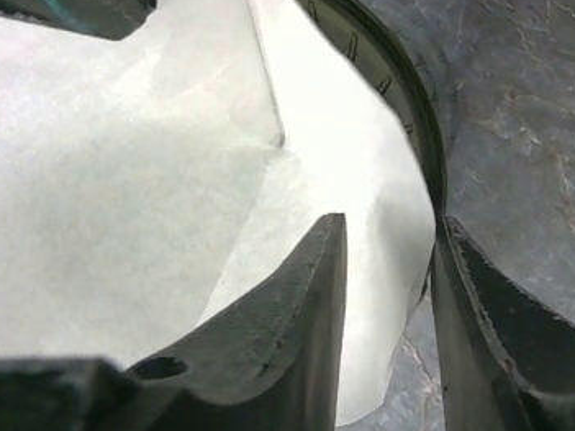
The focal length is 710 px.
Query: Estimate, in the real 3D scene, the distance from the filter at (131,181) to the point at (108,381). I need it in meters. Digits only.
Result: 0.13
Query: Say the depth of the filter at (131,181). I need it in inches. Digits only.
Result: 7
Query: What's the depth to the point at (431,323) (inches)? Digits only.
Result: 14
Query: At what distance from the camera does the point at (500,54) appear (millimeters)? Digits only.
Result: 303
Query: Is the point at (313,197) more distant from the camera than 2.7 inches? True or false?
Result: True
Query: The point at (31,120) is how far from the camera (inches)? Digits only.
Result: 6
